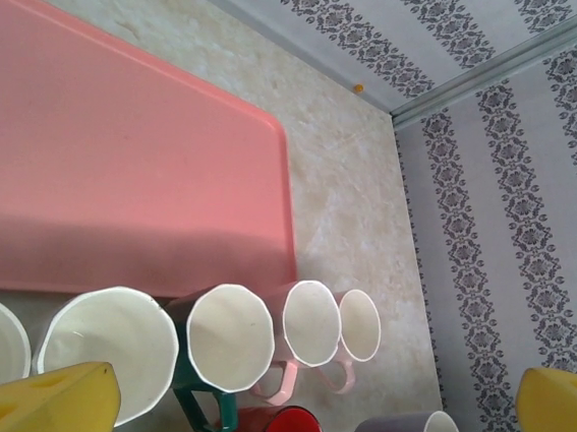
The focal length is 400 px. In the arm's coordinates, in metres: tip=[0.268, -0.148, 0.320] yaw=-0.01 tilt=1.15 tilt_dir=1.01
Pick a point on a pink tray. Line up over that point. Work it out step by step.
Pink tray: pixel (141, 179)
Where the gripper would land: left of the picture
Gap right in the picture ≈ 0.067 m
Gap up in the picture ≈ 0.219 m
Picture right, in the arm's axes = (cos(yaw), sin(yaw)) = (cos(-0.01), sin(-0.01)) = (1.000, -0.010)
Picture up, in the arm's axes = (-sin(yaw), cos(yaw)) = (0.010, 1.000)
Move = gap right × picture right + gap up × picture up = 0.067 × (1.000, -0.010) + 0.219 × (0.010, 1.000) = (0.069, 0.218) m
New position = tip + move = (0.268, -0.148) + (0.069, 0.218) = (0.337, 0.070) m
Distance to move = √(0.069² + 0.218²) = 0.229 m
Lined up already (within 0.02 m)? 0.229 ≥ 0.02, so no
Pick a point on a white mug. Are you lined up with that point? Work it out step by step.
White mug: pixel (116, 326)
Where the gripper would land: left of the picture
Gap right in the picture ≈ 0.043 m
Gap up in the picture ≈ 0.053 m
Picture right, in the arm's axes = (cos(yaw), sin(yaw)) = (cos(-0.01), sin(-0.01)) = (1.000, -0.010)
Picture up, in the arm's axes = (-sin(yaw), cos(yaw)) = (0.010, 1.000)
Move = gap right × picture right + gap up × picture up = 0.043 × (1.000, -0.010) + 0.053 × (0.010, 1.000) = (0.044, 0.053) m
New position = tip + move = (0.268, -0.148) + (0.044, 0.053) = (0.312, -0.095) m
Distance to move = √(0.044² + 0.053²) = 0.069 m
Lined up (within 0.02 m)? 0.069 ≥ 0.02, so no
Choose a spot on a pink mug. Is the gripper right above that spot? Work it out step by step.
Pink mug: pixel (304, 309)
Where the gripper would land: left of the picture
Gap right in the picture ≈ 0.225 m
Gap up in the picture ≈ 0.100 m
Picture right, in the arm's axes = (cos(yaw), sin(yaw)) = (cos(-0.01), sin(-0.01)) = (1.000, -0.010)
Picture up, in the arm's axes = (-sin(yaw), cos(yaw)) = (0.010, 1.000)
Move = gap right × picture right + gap up × picture up = 0.225 × (1.000, -0.010) + 0.100 × (0.010, 1.000) = (0.226, 0.098) m
New position = tip + move = (0.268, -0.148) + (0.226, 0.098) = (0.494, -0.050) m
Distance to move = √(0.226² + 0.098²) = 0.246 m
Lined up (within 0.02 m)? 0.246 ≥ 0.02, so no
